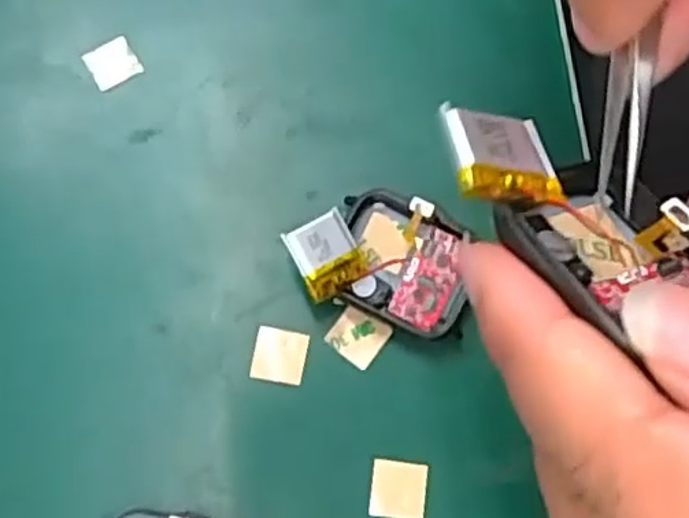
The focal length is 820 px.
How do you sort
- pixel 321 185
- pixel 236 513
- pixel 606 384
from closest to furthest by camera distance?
pixel 606 384 < pixel 236 513 < pixel 321 185

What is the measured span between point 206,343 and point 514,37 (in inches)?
5.73

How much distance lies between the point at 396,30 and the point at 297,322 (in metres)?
0.108

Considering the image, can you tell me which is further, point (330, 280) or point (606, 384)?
point (330, 280)

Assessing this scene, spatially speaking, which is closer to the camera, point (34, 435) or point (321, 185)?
point (34, 435)

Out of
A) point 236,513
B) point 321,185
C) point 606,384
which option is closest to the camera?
point 606,384

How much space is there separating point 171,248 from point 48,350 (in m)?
0.047

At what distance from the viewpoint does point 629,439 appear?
11.7cm

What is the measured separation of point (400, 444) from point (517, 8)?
153 millimetres

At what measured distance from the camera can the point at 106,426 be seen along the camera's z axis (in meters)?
0.237

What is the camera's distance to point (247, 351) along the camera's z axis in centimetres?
24.6

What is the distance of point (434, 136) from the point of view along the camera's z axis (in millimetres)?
268

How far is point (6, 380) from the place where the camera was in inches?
9.40

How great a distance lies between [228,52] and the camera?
274 mm

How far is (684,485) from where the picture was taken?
4.40 inches

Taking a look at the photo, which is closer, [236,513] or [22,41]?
[236,513]

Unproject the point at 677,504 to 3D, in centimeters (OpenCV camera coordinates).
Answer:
(4.4, 3.3, 11.2)

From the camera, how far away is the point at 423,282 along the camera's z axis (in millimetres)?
247

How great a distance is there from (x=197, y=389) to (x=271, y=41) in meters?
0.119

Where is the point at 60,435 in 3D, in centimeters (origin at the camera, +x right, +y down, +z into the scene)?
(-8.1, 5.0, 23.6)

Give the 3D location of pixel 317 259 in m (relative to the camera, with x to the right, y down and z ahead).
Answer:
(-0.008, 0.000, 0.236)

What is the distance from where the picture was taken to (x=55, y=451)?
0.234 meters

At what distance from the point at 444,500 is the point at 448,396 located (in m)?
0.029
